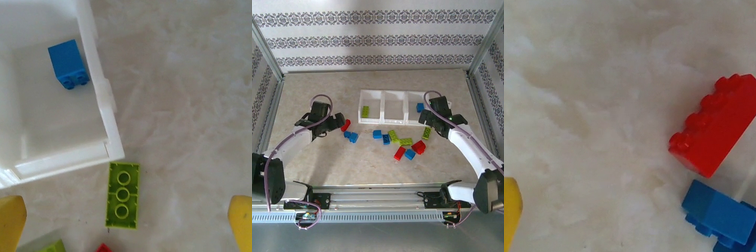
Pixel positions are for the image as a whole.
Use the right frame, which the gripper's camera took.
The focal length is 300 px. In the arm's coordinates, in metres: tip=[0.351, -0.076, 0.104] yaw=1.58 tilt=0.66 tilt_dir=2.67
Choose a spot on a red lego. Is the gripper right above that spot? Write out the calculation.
Red lego: pixel (720, 124)
Where the gripper would land: (616, 159)
Gap right in the picture ≈ 0.052 m
Gap up in the picture ≈ 0.022 m
Picture right, in the arm's axes = (cos(yaw), sin(yaw)) = (cos(1.58), sin(1.58)) = (-0.009, 1.000)
Picture up, in the arm's axes = (-sin(yaw), cos(yaw)) = (-1.000, -0.009)
Move = gap right * picture right + gap up * picture up = 0.052 * (-0.009, 1.000) + 0.022 * (-1.000, -0.009) = (-0.022, 0.052) m
Target = tip + move = (0.351, -0.076) + (-0.022, 0.052) = (0.329, -0.024) m
Distance to move = sqrt((-0.022)^2 + 0.052^2) = 0.056 m
Lined up (within 0.02 m)? 0.056 >= 0.02, so no
